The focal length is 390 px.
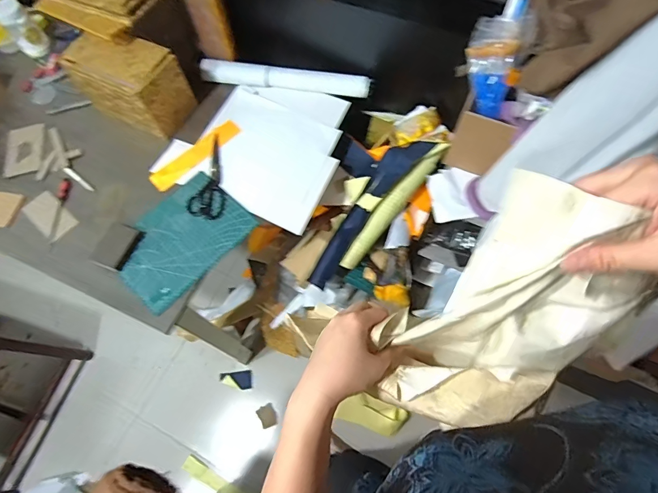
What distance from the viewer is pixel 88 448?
1.334 meters

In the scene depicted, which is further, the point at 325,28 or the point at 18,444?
the point at 18,444

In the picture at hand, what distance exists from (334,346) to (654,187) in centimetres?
29.0

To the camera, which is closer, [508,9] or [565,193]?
[565,193]

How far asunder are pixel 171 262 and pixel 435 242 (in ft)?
2.026

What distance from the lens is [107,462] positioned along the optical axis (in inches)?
51.70

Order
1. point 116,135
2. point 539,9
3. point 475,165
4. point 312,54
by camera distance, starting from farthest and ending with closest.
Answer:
point 312,54 → point 116,135 → point 475,165 → point 539,9

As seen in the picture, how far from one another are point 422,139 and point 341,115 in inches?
8.74

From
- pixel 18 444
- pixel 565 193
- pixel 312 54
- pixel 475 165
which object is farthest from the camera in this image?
pixel 18 444

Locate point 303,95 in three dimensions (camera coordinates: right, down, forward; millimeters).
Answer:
(-66, -398, 1018)

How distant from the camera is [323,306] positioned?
2.100 feet

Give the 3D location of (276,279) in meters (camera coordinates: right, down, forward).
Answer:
(-0.153, 0.094, 1.124)

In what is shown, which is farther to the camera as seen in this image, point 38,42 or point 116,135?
point 38,42

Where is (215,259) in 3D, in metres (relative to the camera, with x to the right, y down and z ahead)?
(-0.249, 0.028, 0.850)

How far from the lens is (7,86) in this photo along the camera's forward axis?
1062 mm

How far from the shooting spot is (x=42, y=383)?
56.01 inches

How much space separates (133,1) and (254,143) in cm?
37.7

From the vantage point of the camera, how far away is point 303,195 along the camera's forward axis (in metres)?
0.948

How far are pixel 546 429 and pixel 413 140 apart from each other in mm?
836

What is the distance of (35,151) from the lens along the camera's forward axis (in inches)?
38.60

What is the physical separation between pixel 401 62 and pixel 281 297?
2.317ft

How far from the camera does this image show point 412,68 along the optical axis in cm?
97.6

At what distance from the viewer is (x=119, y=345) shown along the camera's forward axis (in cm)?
148.3
